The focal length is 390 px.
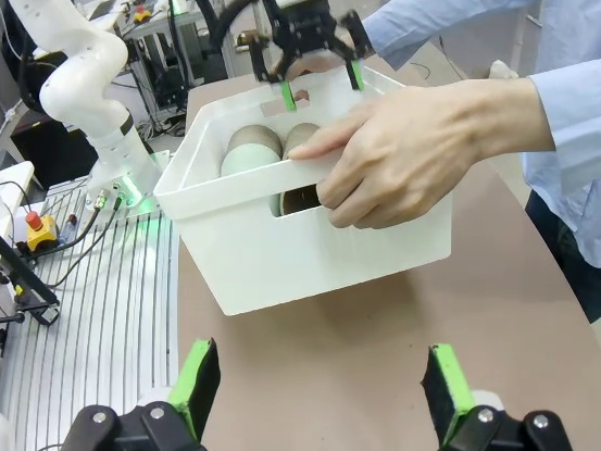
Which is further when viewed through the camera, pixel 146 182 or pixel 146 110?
pixel 146 110

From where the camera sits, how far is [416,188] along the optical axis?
0.880 feet

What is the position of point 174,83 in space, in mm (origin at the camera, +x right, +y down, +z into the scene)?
(-917, -1043, 2608)

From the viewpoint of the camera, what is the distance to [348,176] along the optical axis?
0.279 meters

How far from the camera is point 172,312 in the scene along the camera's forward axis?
0.723 m

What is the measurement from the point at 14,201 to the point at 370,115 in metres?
1.008

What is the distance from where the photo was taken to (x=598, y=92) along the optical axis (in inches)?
8.86

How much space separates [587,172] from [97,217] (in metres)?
0.986

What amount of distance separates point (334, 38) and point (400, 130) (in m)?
0.239

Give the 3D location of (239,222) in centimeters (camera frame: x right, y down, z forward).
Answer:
(-5.6, -0.3, 35.4)

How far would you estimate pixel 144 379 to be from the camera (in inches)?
25.17

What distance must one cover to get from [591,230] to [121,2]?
3047 millimetres

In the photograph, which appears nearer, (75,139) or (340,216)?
(340,216)

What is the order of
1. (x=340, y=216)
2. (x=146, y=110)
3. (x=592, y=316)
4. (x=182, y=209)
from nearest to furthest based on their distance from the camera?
(x=340, y=216) → (x=182, y=209) → (x=592, y=316) → (x=146, y=110)

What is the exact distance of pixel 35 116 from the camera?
195.3 cm

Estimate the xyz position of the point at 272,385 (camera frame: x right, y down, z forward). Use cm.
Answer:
(-3.7, 21.0, 48.0)

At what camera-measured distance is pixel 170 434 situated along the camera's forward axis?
0.257 feet

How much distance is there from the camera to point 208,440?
1.438 ft

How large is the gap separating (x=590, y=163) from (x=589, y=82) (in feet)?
0.217

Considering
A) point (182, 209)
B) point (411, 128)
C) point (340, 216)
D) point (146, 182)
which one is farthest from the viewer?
point (146, 182)

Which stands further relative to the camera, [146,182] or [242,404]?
[146,182]

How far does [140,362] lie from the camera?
0.662 m
